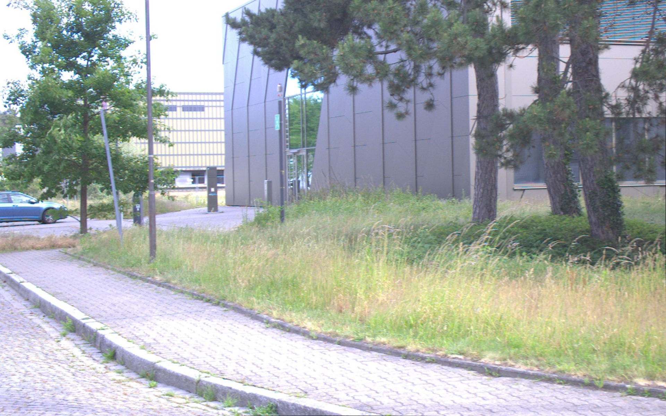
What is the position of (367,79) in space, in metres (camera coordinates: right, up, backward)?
(0.59, 1.97, -18.88)

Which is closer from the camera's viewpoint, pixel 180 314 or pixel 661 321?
pixel 661 321

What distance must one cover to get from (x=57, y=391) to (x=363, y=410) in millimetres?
2627

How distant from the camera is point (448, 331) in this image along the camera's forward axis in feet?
33.6

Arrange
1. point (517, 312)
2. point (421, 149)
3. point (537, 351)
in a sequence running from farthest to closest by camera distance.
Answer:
point (421, 149)
point (517, 312)
point (537, 351)

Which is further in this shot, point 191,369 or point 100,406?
point 191,369

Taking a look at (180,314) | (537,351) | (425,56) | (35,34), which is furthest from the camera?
(35,34)

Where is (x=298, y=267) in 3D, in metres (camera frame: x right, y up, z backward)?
(-0.42, -0.83, -15.56)

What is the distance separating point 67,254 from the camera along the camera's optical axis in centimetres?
2496

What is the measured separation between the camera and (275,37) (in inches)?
889

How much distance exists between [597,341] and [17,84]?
2274 centimetres

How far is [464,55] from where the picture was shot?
18170 millimetres

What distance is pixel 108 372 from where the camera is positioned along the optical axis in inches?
411

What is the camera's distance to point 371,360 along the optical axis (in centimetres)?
986

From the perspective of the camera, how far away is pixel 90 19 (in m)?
29.5

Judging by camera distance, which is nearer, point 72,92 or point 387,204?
point 72,92

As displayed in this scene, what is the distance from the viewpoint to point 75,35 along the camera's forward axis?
30.6 metres

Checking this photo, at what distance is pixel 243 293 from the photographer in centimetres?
1388

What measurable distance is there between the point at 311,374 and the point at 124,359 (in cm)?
254

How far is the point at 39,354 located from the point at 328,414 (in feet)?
14.3

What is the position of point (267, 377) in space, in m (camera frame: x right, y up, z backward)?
(-0.50, -1.35, -9.31)

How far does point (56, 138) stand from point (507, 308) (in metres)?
19.8

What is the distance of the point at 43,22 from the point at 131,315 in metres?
18.3
